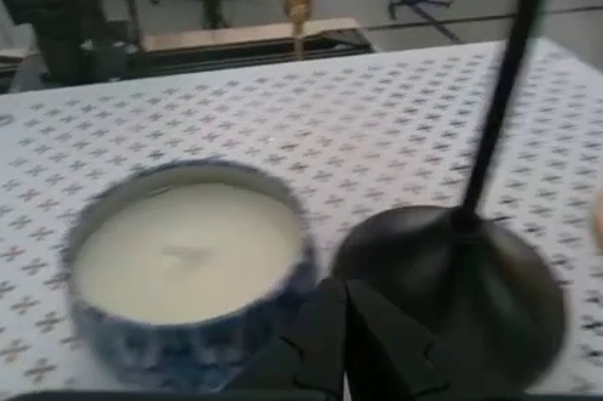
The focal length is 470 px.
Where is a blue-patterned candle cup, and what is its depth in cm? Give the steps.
Pixel: (189, 239)
Opposite edges: (96, 353), (276, 179)
Apparent span = sqrt((276 - 96)^2 + (353 - 179)^2) = 250 px
True span ≈ 5.9 cm
Depth = focal length * true span / apparent span = 470 * 5.9 / 250 = 11.1 cm
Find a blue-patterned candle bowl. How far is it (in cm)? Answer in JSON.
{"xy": [182, 357], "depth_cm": 9.6}
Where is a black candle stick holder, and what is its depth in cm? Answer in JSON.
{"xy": [457, 271], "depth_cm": 11.9}
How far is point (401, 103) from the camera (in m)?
0.228
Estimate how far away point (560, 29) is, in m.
2.790
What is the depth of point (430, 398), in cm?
5.6
